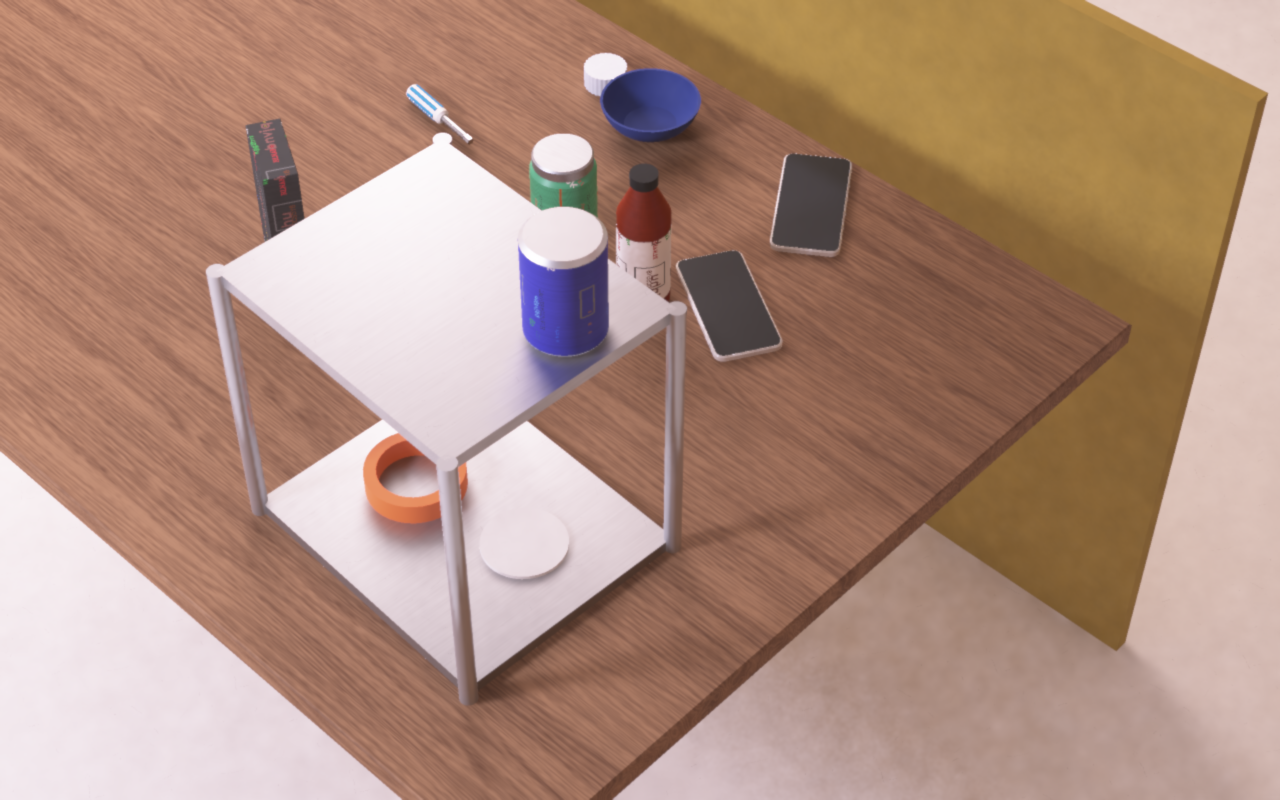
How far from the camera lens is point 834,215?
2475 mm

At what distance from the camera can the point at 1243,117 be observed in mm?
2302

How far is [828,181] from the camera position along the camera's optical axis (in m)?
2.514

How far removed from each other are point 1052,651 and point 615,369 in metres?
0.923

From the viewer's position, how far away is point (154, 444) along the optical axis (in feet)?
7.379

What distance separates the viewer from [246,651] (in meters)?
2.074

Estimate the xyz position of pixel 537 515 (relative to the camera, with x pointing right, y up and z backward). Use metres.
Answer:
(-0.099, -0.112, -2.162)

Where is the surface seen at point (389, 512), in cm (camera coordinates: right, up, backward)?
(-24.2, -10.9, -215.6)

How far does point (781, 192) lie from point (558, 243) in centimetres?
72.5

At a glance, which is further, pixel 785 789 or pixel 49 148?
pixel 785 789

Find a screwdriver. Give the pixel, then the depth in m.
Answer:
(435, 110), 2.585 m

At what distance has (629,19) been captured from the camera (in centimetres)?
295.5

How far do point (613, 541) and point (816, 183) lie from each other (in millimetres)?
574

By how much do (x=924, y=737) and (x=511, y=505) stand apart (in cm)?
89.9

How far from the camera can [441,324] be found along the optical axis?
1912 mm

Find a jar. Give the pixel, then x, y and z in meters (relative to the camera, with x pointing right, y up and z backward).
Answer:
[564,174], at (-0.080, 0.239, -2.366)

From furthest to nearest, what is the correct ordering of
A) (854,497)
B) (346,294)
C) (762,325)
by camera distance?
(762,325)
(854,497)
(346,294)

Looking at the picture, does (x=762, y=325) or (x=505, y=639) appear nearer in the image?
(x=505, y=639)

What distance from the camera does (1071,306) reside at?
2388mm
